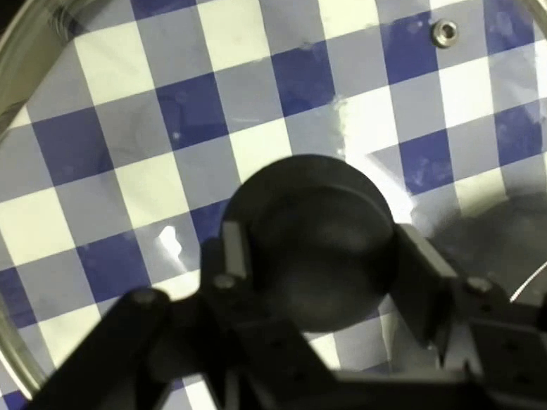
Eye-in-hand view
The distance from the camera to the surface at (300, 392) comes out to 85 millimetres.
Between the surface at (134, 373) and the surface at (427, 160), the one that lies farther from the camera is the surface at (427, 160).
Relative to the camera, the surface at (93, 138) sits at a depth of 322 millimetres.
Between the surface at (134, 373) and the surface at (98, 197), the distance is 256 millimetres.
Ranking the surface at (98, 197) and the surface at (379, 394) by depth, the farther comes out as the surface at (98, 197).
